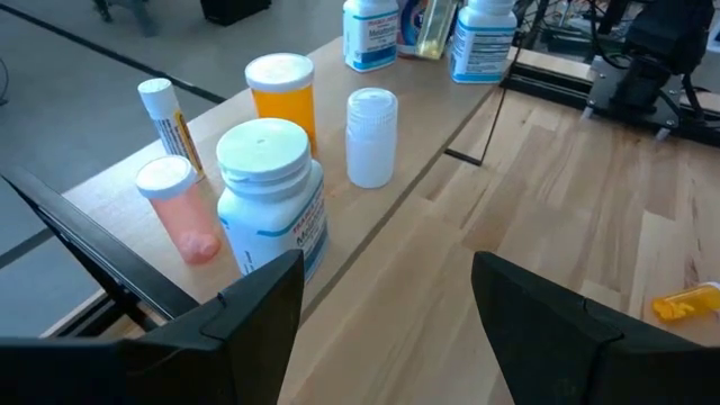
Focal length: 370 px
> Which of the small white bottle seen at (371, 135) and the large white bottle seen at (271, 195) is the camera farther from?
The small white bottle
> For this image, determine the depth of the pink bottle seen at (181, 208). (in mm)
Roughly 183 millimeters
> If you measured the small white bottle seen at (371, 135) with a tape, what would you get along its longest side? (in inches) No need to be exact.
Roughly 3 inches
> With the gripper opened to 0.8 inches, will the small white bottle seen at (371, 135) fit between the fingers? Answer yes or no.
No
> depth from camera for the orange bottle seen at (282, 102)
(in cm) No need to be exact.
Roughly 24 centimeters
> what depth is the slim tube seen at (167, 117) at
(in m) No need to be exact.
Roughly 0.22 meters
